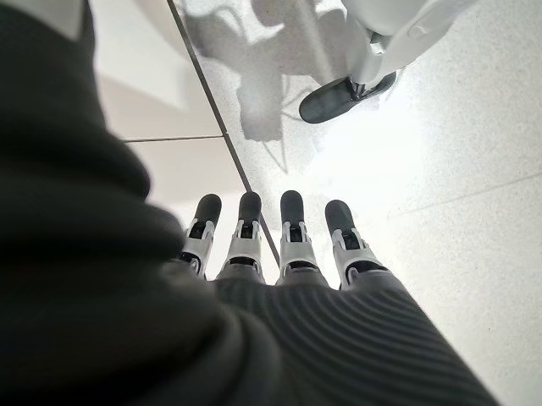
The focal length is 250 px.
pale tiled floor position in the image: x=440, y=169
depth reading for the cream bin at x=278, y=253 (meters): not in this picture
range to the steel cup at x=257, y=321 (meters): no steel cup in this image
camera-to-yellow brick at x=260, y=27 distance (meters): yellow brick not visible
